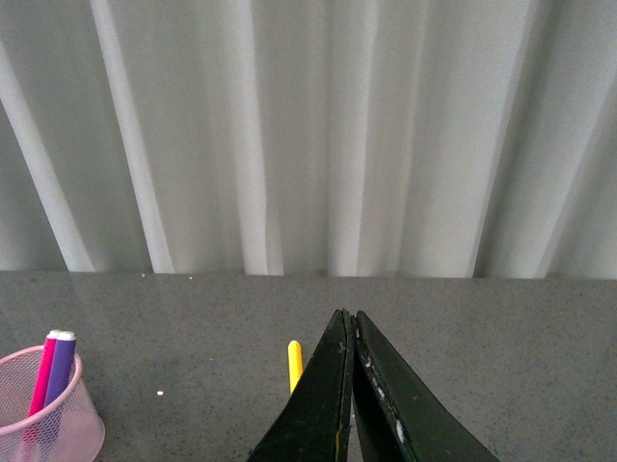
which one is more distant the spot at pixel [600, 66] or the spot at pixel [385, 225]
the spot at pixel [385, 225]
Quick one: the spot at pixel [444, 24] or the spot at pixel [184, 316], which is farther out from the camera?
the spot at pixel [184, 316]
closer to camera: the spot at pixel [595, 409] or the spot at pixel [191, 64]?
the spot at pixel [595, 409]
